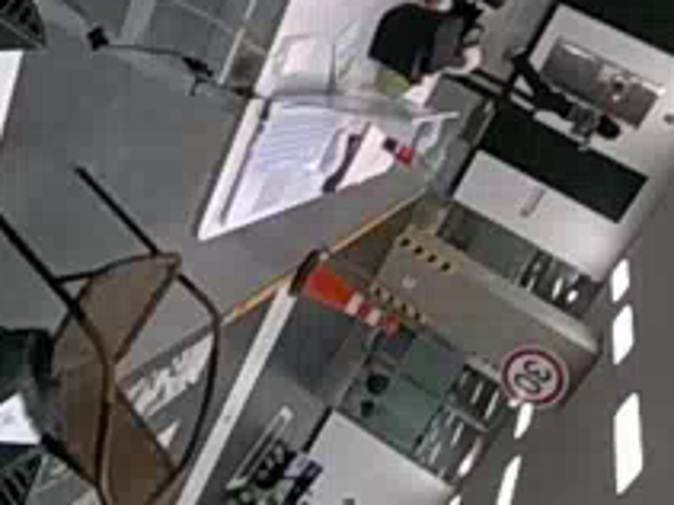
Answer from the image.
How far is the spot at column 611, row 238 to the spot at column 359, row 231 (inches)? 180.5 in
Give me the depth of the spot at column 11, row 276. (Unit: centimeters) 198.7 cm
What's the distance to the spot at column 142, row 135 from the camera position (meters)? 2.184 m
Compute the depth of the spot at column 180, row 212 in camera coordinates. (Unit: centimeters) 271.9 cm
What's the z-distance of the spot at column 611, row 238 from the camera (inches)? 369.7 in
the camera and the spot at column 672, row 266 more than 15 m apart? no
